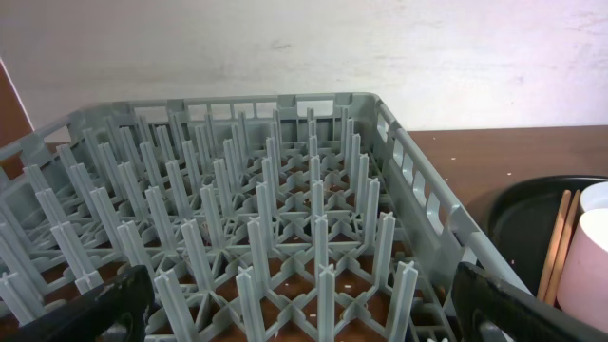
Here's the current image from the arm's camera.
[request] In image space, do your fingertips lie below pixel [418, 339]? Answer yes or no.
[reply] No.
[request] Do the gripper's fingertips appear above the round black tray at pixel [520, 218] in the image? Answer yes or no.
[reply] No.
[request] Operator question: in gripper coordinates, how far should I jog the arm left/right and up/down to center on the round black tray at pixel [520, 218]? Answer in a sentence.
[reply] To line the gripper up with the round black tray at pixel [520, 218] in its own frame, it should move 0.264 m to the right and 0.143 m down.
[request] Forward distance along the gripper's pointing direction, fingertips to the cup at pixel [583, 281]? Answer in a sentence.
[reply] The fingertips would come level with the cup at pixel [583, 281] after a forward move of 0.104 m.
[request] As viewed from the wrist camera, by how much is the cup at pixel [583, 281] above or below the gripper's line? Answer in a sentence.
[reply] The TCP, moving up or down in the tool frame to center on the cup at pixel [583, 281], needs to go 0.107 m down.
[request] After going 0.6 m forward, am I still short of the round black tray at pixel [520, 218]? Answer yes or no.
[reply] no
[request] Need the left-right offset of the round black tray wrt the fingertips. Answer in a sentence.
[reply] Taken left-right from the claw, the round black tray is located 0.264 m to the right.
